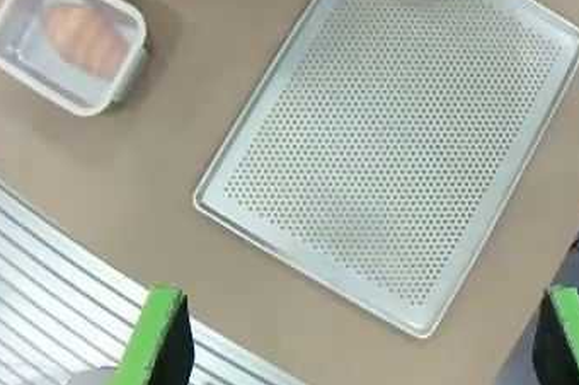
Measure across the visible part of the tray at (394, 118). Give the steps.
Physical span ≈ 31.1 cm
Edges: (277, 53), (512, 192)
Span in pixels = √((512 − 277)² + (192 − 53)²) = 273 px
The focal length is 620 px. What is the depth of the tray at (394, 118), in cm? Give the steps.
Distance from the camera = focal length × physical span ÷ span in pixels = 620 × 31.1 ÷ 273 = 70.6 cm
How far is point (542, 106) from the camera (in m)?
0.697
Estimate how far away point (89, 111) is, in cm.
62.0
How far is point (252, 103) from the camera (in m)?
0.685
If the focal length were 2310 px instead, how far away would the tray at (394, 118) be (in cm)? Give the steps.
Distance from the camera = focal length × physical span ÷ span in pixels = 2310 × 31.1 ÷ 273 = 263.2 cm
